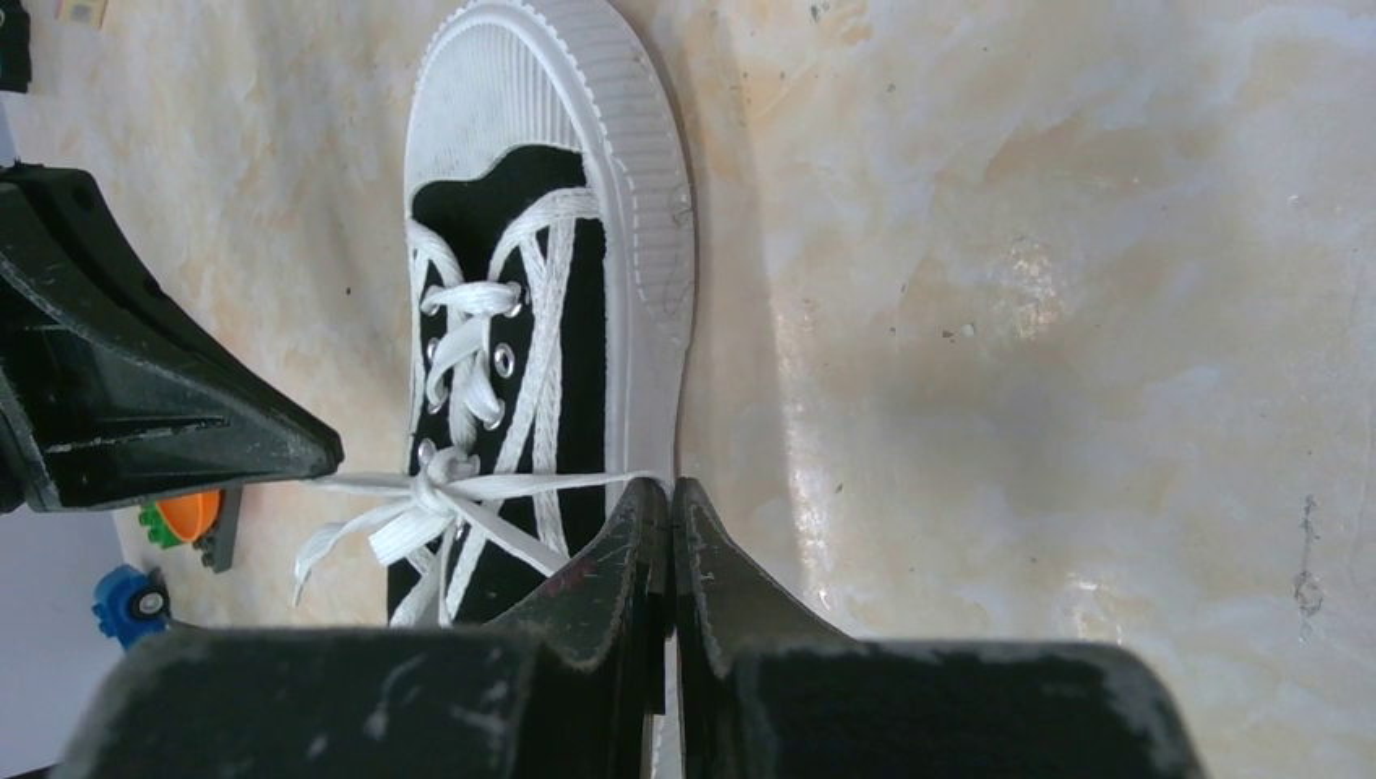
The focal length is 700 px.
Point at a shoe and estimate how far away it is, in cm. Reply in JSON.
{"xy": [547, 174], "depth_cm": 16.6}
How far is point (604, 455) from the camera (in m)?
0.177
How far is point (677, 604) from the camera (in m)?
0.095
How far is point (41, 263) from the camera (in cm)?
19.9
